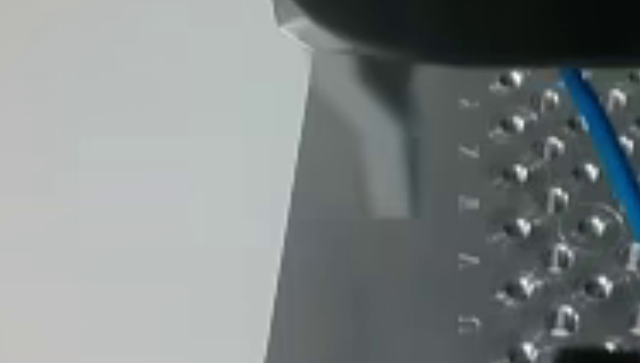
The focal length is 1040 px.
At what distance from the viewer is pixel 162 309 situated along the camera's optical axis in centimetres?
27.8

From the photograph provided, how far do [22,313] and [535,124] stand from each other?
0.147 meters

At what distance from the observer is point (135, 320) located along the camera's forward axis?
0.277 meters

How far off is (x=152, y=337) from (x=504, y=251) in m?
0.092

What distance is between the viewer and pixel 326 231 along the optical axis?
0.929 feet

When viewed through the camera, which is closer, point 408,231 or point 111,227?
point 408,231

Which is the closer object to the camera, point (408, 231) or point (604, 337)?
point (604, 337)

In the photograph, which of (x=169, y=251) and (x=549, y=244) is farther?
(x=169, y=251)

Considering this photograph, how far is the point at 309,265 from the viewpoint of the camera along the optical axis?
276 mm

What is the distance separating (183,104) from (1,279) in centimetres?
7.6

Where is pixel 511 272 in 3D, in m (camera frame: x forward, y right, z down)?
(0.265, 0.049, 0.024)

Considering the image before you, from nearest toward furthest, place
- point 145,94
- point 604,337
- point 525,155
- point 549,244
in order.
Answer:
1. point 604,337
2. point 549,244
3. point 525,155
4. point 145,94

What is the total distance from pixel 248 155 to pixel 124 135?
40 mm

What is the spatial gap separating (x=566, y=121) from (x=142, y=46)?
0.478ft

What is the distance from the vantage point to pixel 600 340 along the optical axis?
9.74 inches

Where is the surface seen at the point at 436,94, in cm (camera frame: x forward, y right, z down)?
(31.4, 3.5, -2.7)

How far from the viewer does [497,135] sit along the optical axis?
299 mm

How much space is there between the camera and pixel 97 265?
0.292m

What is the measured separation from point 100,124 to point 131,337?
83 millimetres

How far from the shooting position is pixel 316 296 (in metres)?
0.269

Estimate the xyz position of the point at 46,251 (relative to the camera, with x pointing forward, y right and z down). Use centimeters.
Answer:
(29.8, -7.3, 1.9)

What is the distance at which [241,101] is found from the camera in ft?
1.086

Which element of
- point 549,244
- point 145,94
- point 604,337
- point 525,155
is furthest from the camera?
point 145,94
